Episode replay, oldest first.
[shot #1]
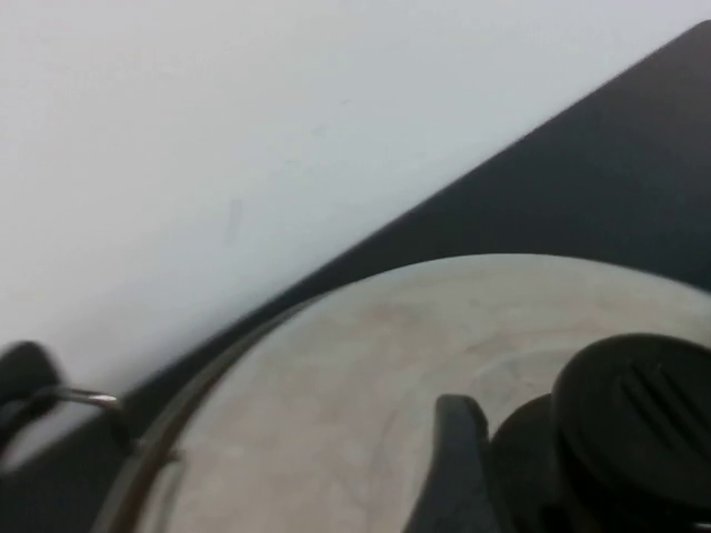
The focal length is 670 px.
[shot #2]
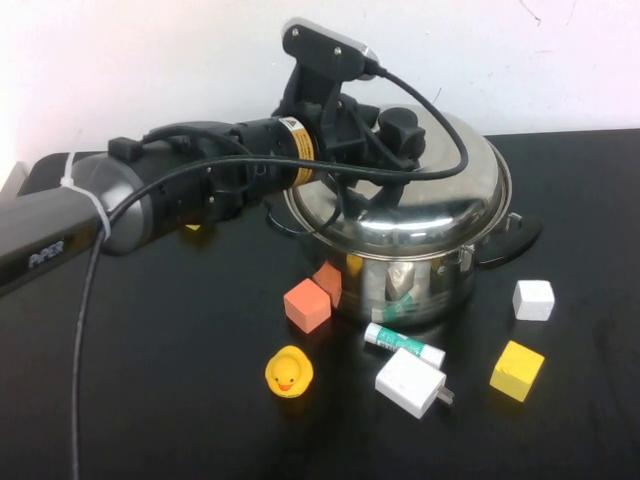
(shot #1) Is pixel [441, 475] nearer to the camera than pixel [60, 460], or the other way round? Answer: Pixel [441, 475]
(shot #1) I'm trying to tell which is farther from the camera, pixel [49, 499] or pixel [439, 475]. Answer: Pixel [49, 499]
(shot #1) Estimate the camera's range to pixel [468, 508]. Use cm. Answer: 7.6 centimeters
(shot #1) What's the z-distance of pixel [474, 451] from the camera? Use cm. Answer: 8.9 centimeters
